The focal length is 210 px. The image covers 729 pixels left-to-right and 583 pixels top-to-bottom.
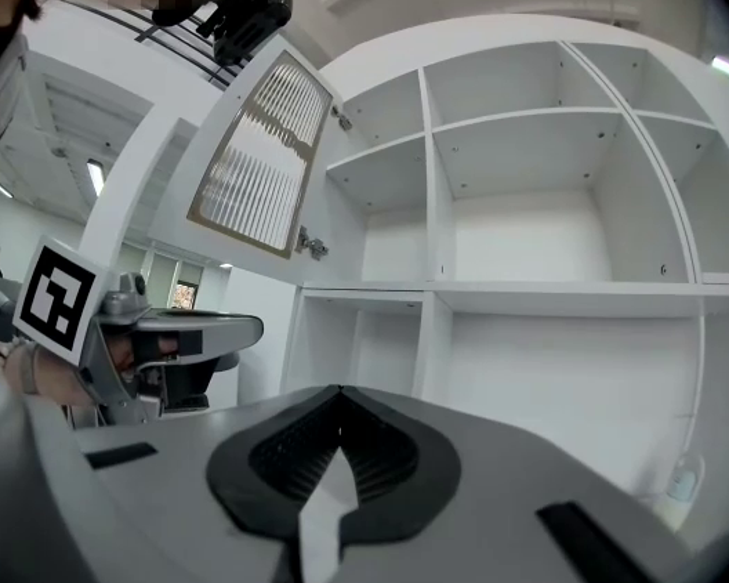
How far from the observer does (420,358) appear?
28.3 centimetres

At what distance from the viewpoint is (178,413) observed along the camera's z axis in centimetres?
46.0

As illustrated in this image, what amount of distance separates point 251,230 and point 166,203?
15.1 cm

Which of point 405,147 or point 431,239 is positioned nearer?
point 431,239

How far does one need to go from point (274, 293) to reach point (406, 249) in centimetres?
65.2

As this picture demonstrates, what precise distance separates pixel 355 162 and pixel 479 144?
0.916ft

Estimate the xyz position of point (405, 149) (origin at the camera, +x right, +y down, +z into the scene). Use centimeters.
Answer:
(9.4, -30.6, 40.2)

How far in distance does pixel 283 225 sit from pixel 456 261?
417 millimetres

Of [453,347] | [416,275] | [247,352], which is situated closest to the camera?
[453,347]

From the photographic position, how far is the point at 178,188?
0.221 metres

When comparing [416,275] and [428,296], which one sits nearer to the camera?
[428,296]

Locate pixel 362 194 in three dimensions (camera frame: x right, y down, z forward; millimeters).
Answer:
(-3, -285, 578)

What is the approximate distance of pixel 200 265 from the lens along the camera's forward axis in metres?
5.175

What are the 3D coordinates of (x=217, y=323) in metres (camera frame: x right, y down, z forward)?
(-0.107, 0.024, 0.131)

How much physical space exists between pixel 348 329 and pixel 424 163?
0.464 meters

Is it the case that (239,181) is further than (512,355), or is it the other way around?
(512,355)

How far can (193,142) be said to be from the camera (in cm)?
22.8

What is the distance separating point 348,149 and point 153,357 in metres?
0.689

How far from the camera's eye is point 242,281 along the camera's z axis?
3.774ft

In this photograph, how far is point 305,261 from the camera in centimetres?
44.8

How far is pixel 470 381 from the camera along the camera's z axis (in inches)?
17.68

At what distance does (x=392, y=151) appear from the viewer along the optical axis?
1.347ft

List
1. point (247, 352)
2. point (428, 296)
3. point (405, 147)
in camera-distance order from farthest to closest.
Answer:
point (247, 352), point (405, 147), point (428, 296)
